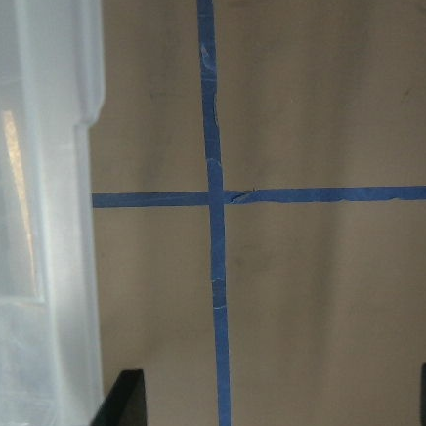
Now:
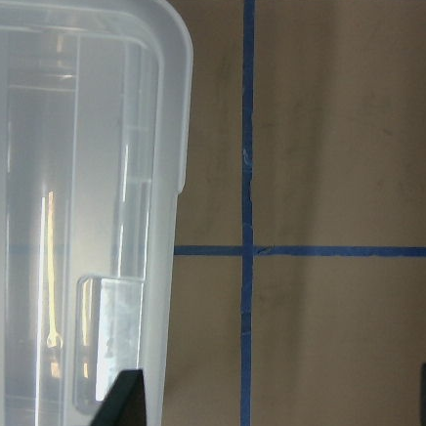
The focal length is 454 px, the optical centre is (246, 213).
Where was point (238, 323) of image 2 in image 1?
[208, 295]
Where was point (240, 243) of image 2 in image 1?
[206, 188]
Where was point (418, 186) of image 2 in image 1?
out of view
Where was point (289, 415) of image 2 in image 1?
[280, 404]
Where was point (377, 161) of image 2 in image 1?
[406, 59]
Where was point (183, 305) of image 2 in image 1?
[130, 274]
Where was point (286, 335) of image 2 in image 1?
[274, 308]
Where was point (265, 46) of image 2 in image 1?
out of view
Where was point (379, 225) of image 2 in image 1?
[405, 155]
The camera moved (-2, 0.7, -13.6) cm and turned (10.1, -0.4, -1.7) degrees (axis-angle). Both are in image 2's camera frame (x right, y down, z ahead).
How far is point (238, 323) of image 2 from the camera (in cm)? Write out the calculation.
In image 1: (208, 295)
Lens distortion: small
Corrected for the turn = (208, 295) rotated by (-10.1, 0.4, 1.7) degrees = (206, 380)
Parallax in y = 380 − 323 = 57 px
Pixels from centre = 380 − 213 = 167 px
Depth = (focal length × move down − pixels from centre × move ahead) ÷ parallax = (454 × 0.7 − 167 × (-13.6)) ÷ 57 = (317.8 − (-2271.2)) ÷ 57 = 2589 ÷ 57 = 45.4 cm
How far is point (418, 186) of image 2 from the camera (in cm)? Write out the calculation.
In image 1: out of view, so can't triangulate
Estimated depth ≈ 43.2 cm
